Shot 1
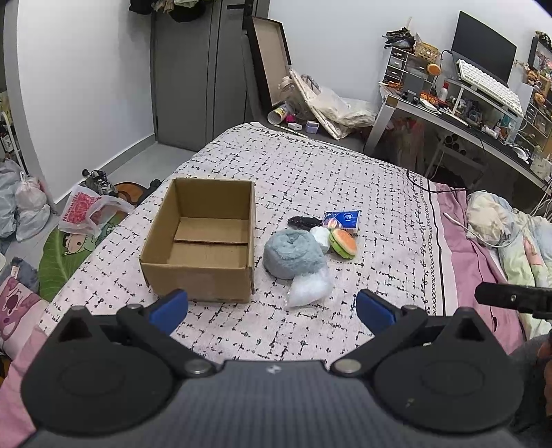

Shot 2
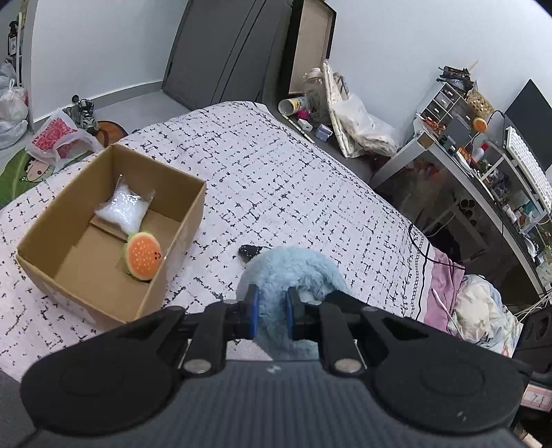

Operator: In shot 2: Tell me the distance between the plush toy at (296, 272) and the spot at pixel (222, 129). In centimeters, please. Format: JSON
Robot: {"estimate_cm": 48.8}
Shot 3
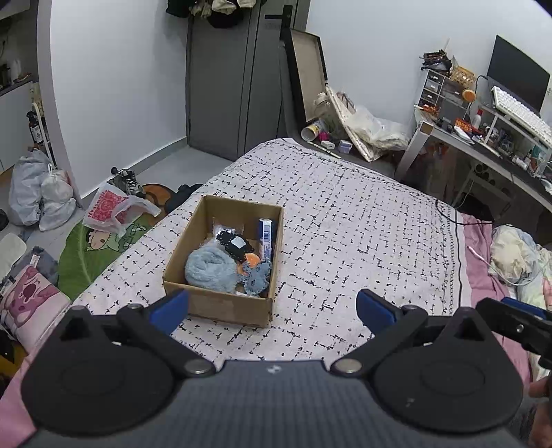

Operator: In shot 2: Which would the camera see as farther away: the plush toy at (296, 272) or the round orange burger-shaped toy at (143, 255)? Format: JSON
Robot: {"estimate": "round orange burger-shaped toy"}
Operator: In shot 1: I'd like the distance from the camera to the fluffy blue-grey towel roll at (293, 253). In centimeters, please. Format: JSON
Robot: {"estimate_cm": 38.4}
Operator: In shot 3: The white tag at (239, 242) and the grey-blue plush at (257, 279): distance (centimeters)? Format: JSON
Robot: {"estimate_cm": 8.0}
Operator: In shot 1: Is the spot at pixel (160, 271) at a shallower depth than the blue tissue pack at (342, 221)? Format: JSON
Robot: {"estimate": true}
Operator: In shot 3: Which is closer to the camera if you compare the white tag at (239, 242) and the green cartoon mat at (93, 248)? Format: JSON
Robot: {"estimate": "white tag"}
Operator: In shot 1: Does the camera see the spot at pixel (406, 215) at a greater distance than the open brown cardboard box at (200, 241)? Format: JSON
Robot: {"estimate": true}
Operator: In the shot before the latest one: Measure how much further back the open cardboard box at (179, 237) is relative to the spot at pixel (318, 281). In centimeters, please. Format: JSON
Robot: {"estimate_cm": 9.9}
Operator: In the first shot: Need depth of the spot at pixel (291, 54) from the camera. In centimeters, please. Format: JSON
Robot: {"estimate_cm": 106.8}
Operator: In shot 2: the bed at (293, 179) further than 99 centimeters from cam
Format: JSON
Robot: {"estimate": false}
